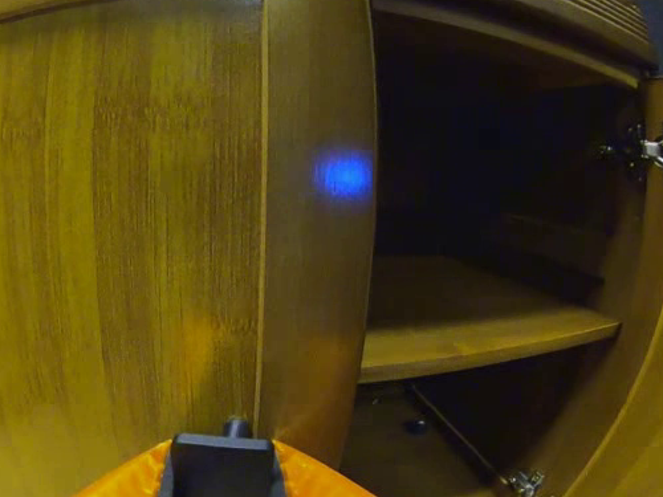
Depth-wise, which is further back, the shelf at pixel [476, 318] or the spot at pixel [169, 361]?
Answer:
shelf at pixel [476, 318]
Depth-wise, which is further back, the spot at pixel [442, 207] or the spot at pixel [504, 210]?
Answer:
spot at pixel [442, 207]
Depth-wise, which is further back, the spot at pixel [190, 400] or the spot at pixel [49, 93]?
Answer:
spot at pixel [190, 400]
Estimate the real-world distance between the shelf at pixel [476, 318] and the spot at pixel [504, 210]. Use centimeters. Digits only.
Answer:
20.0
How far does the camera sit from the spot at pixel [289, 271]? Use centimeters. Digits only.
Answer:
13.0
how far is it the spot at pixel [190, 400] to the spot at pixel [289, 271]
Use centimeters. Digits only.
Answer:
6.6
